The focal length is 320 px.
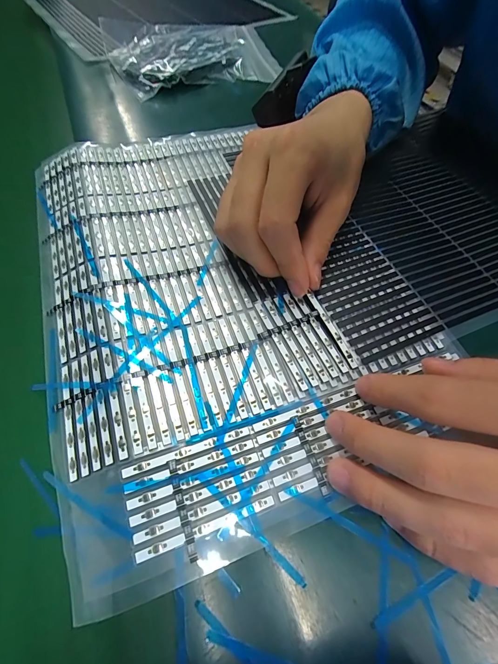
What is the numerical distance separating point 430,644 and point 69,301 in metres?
0.238

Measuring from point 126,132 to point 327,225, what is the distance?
22.0 centimetres

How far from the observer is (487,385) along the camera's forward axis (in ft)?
0.384

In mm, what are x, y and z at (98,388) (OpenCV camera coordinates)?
(-76, 28, 160)

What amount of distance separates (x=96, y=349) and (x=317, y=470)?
0.427 ft

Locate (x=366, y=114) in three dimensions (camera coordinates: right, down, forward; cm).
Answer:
(8.3, -15.4, 22.4)

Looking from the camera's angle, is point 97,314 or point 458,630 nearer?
point 458,630

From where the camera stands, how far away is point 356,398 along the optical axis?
170 millimetres

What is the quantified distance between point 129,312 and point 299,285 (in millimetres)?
101

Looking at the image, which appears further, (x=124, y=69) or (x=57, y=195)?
(x=124, y=69)

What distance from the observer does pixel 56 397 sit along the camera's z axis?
167 mm

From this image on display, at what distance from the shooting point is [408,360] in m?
0.183

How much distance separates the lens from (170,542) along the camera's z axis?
13.1cm

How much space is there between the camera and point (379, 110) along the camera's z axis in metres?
0.242

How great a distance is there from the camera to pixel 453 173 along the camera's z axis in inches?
12.43

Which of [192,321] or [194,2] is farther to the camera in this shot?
[194,2]

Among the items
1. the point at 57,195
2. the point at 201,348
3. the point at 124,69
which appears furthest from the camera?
the point at 124,69

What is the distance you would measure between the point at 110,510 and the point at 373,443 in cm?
11.6

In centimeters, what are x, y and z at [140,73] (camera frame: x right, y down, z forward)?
(-11.2, -26.6, 32.5)

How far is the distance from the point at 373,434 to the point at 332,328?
69 millimetres

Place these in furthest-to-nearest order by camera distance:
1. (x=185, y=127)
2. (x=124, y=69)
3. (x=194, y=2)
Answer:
1. (x=194, y=2)
2. (x=124, y=69)
3. (x=185, y=127)

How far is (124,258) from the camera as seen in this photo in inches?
8.07

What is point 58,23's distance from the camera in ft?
1.272
